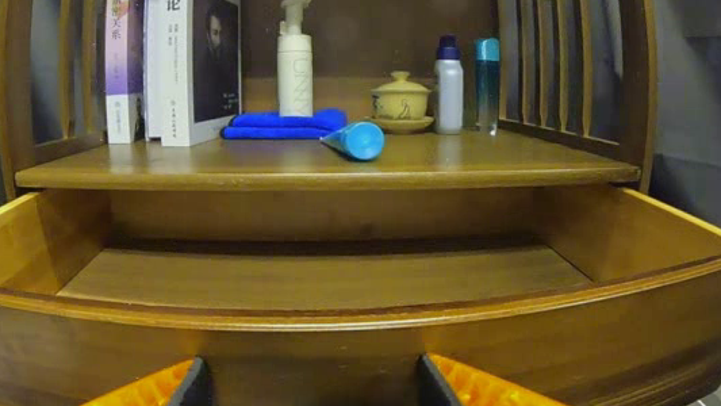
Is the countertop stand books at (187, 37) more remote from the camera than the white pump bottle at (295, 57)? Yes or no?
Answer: no
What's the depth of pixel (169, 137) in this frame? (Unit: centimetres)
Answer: Estimated at 41.9 cm.
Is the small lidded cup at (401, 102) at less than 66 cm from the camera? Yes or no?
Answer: yes
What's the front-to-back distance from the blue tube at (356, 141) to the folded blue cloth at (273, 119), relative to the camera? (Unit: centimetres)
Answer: Looks like 14.5 cm.
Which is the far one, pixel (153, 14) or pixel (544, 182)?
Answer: Pixel (153, 14), I'd say.
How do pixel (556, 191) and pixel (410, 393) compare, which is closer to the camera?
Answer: Pixel (410, 393) is the nearer one.
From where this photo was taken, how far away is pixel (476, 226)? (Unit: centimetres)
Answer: Around 48.0 cm.
